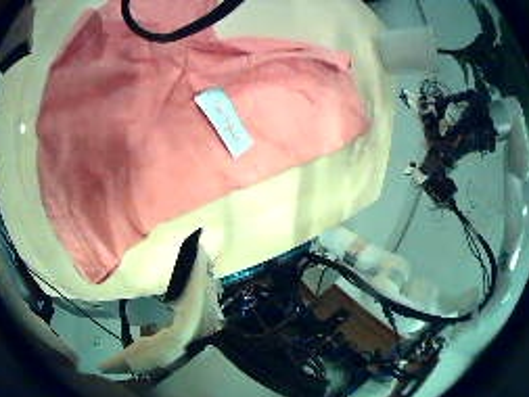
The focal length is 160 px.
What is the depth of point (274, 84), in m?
0.224
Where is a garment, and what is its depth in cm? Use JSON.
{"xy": [132, 157], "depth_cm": 14.1}
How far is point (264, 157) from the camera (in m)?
0.239
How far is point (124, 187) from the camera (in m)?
0.140
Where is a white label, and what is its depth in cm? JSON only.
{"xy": [214, 101], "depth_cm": 17.9}
